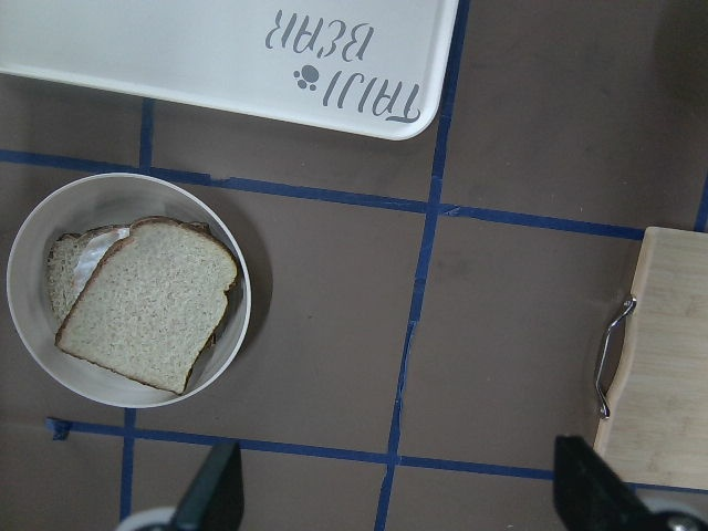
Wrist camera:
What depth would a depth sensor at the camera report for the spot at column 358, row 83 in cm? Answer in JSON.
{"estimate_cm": 41.9}
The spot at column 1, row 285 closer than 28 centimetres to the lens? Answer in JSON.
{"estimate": false}
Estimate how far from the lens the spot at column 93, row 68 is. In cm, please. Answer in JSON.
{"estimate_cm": 41.2}
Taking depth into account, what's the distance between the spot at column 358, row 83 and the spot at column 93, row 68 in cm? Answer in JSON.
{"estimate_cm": 21.4}
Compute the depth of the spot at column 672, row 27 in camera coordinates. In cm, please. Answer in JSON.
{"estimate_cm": 41.7}
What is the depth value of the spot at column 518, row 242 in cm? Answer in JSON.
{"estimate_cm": 44.8}
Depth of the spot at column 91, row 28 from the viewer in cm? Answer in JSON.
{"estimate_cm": 40.6}
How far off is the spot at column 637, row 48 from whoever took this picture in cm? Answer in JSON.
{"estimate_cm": 42.0}
